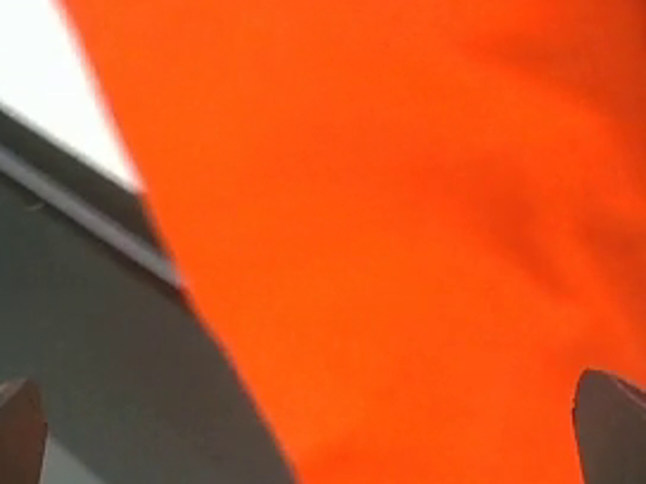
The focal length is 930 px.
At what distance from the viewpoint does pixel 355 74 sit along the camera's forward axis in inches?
10.01

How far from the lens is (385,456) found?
29.5cm

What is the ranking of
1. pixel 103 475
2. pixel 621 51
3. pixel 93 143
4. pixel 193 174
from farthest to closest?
pixel 103 475 → pixel 93 143 → pixel 193 174 → pixel 621 51

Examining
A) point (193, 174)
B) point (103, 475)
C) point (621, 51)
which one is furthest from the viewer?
point (103, 475)

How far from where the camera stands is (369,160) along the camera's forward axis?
10.30 inches

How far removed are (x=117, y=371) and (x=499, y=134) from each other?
258mm

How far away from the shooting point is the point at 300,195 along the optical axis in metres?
0.282

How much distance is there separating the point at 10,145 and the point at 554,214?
0.292m

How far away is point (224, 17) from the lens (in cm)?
27.5

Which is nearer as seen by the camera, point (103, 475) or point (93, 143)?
point (93, 143)

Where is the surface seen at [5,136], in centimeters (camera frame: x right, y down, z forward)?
(-14.9, -4.9, 43.5)

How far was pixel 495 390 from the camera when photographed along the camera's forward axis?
0.259m

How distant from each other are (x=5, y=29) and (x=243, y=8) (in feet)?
0.602

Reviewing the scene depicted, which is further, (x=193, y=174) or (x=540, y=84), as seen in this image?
(x=193, y=174)

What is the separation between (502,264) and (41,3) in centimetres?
24.5

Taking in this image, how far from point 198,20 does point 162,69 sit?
0.024m

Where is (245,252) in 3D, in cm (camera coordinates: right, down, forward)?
(-2.5, 0.4, 30.2)

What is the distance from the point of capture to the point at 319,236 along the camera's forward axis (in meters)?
0.283

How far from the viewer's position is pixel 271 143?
0.282m

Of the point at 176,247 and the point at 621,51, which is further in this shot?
the point at 176,247

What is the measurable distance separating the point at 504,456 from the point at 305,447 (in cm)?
7.9

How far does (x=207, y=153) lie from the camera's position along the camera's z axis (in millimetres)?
297

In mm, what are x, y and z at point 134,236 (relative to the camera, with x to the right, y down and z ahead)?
(-82, -2, 402)
